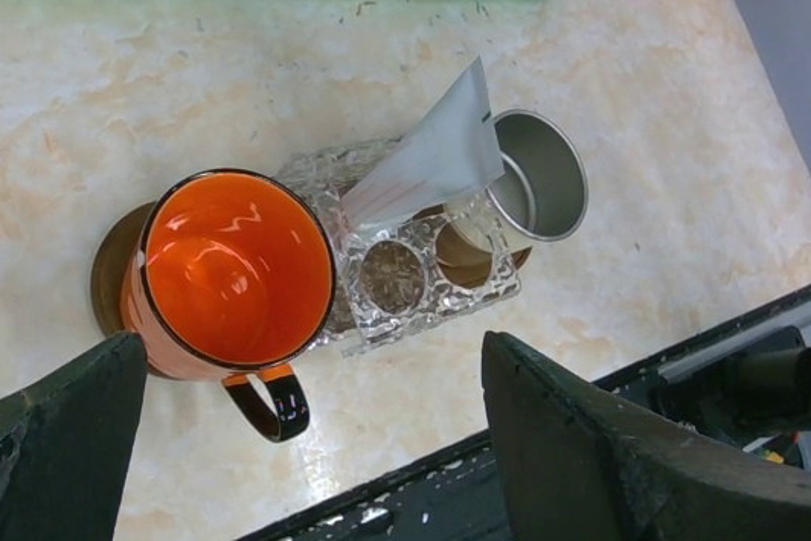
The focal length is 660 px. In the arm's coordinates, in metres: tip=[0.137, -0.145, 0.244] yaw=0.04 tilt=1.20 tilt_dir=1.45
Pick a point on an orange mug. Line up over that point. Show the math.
Orange mug: pixel (230, 273)
Going straight down, the gripper lands at: (148, 418)
Gap right in the picture ≈ 0.034 m
Gap up in the picture ≈ 0.077 m
Picture right, in the arm's axes = (cos(yaw), sin(yaw)) = (cos(0.04), sin(0.04)) = (0.999, 0.040)
Picture up, in the arm's axes = (-sin(yaw), cos(yaw)) = (-0.040, 0.999)
Move = gap right × picture right + gap up × picture up = 0.034 × (0.999, 0.040) + 0.077 × (-0.040, 0.999) = (0.031, 0.078) m
Target = tip + move = (0.137, -0.145) + (0.031, 0.078) = (0.168, -0.067) m
Length of the move = √(0.031² + 0.078²) = 0.084 m
Already lined up (within 0.02 m)? 0.084 ≥ 0.02, so no
